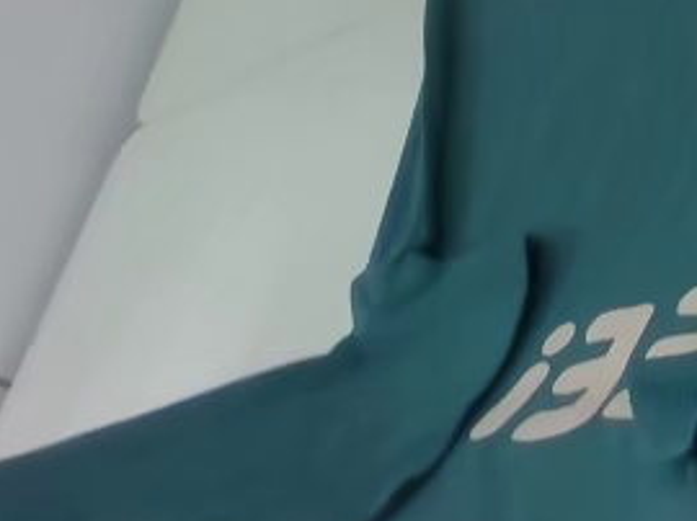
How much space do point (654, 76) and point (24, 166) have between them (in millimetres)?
600

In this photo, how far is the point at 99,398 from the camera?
34.61 inches

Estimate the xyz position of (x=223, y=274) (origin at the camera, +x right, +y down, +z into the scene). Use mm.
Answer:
(-64, 7, 810)

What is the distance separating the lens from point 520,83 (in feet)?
2.06

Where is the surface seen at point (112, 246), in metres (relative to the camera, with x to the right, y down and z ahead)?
(-0.144, -0.009, 0.978)

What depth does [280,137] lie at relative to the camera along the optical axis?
83.0 cm

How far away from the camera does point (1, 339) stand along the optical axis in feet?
3.40

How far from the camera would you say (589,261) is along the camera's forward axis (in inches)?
20.75

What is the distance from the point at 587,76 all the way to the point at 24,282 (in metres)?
0.56

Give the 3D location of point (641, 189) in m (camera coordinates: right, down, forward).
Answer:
(0.099, -0.024, 0.523)

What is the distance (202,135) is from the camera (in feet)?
3.06

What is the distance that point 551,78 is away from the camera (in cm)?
60.8

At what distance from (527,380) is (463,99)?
182mm

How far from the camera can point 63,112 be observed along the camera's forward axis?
3.517 ft

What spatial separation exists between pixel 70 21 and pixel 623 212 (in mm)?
641

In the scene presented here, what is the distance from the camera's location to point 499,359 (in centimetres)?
53.6
